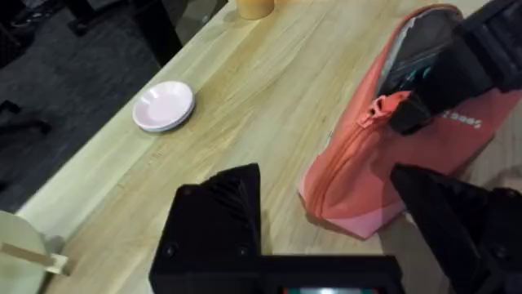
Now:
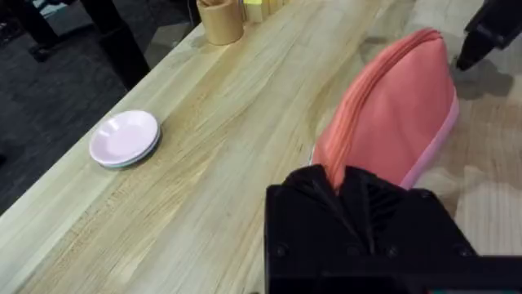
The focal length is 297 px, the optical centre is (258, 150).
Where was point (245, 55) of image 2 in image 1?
[275, 30]
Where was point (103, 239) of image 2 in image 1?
[146, 193]
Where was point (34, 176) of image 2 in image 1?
[75, 144]
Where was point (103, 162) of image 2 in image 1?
[144, 127]
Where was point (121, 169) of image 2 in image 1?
[160, 134]
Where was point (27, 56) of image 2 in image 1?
[66, 30]
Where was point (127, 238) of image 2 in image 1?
[166, 193]
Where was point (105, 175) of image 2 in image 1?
[146, 139]
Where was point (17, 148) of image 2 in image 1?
[60, 118]
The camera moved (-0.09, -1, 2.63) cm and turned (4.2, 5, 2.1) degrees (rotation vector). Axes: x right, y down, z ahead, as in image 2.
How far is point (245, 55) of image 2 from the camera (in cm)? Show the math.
Match in image 1: (275, 30)
Lens distortion: small
Corrected for the turn = (275, 30) rotated by (-4.2, -5, -2.1) degrees = (245, 55)
Shift in x = 245 − 245 = 0 px, too small to triangulate
Estimated depth ≈ 42.8 cm
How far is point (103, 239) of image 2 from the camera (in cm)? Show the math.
Match in image 1: (146, 193)
Lens distortion: small
Corrected for the turn = (146, 193) rotated by (-4.2, -5, -2.1) degrees = (116, 222)
Shift in y = 222 − 239 = -17 px
Pixels from centre = 222 − 150 = 72 px
Depth = (focal length × move down − pixels from centre × move ahead) ÷ shift = (297 × (-1) − 72 × 2.63) ÷ (-17) = (-297 − 189.36) ÷ (-17) = -486.36 ÷ (-17) = 28.6 cm
